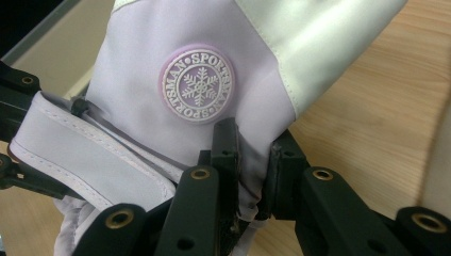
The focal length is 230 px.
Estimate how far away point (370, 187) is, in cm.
18.4
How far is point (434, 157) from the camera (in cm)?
17.9
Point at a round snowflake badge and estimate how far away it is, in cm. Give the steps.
Location: (198, 83)
Endpoints: (197, 49), (197, 121)
Apparent size = 121 - 49 = 72 px
Real size ≈ 2.7 cm
Depth = focal length * real size / apparent size = 230 * 2.7 / 72 = 8.6 cm
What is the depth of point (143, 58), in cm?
8.5
